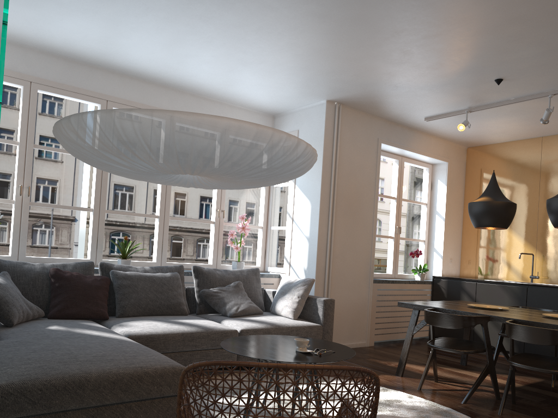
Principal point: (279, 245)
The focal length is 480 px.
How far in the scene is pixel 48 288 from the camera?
385 cm

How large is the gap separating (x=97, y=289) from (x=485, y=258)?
5.20 m

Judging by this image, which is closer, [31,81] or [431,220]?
[31,81]

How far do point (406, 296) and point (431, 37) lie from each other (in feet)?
11.4

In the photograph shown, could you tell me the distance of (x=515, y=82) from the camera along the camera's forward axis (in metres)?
4.49

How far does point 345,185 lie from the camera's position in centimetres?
555

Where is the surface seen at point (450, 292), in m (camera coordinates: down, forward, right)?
(0.63, 6.37, 2.27)

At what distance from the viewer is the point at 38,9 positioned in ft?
12.0

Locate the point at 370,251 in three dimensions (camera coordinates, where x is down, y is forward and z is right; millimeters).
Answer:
(79, 5841, 1106)

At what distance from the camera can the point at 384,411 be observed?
3.33 meters

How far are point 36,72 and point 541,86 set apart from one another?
15.4 ft

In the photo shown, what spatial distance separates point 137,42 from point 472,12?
8.79 feet

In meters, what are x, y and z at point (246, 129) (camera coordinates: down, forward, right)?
(-0.52, 2.18, -0.15)

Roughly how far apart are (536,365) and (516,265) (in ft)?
11.1

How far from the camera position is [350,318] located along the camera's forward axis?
566 cm

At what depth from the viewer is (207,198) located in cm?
5427

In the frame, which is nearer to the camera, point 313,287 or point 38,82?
point 38,82

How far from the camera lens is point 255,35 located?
386cm

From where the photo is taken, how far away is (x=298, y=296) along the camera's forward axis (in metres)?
4.72

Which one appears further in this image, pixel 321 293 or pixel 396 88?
pixel 321 293

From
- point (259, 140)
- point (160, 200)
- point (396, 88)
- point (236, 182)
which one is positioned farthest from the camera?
point (160, 200)

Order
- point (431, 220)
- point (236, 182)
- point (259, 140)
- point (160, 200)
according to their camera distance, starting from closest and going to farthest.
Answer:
point (259, 140) → point (236, 182) → point (160, 200) → point (431, 220)

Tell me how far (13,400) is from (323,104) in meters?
4.30
